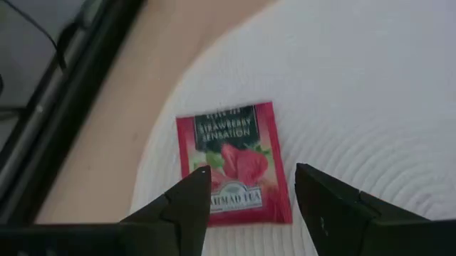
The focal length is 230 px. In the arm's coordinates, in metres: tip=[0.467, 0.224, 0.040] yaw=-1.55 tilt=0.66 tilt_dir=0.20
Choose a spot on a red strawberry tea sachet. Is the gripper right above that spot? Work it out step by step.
Red strawberry tea sachet: pixel (229, 141)
Spot straight below the gripper: (253, 176)
Error right in the image: about -0.014 m
Error up in the image: about 0.020 m
Image right, in the arm's axes = (cos(yaw), sin(yaw)) = (cos(-1.55), sin(-1.55)) = (0.021, -1.000)
Image up, in the arm's axes = (-sin(yaw), cos(yaw)) = (1.000, 0.021)
Move = error right * image right + error up * image up = -0.014 * (0.021, -1.000) + 0.020 * (1.000, 0.021) = (0.020, 0.014) m
New position = tip + move = (0.467, 0.224) + (0.020, 0.014) = (0.487, 0.238) m
Distance to move = sqrt(0.020^2 + 0.014^2) = 0.024 m
Lined up (within 0.02 m)? 0.024 >= 0.02, so no
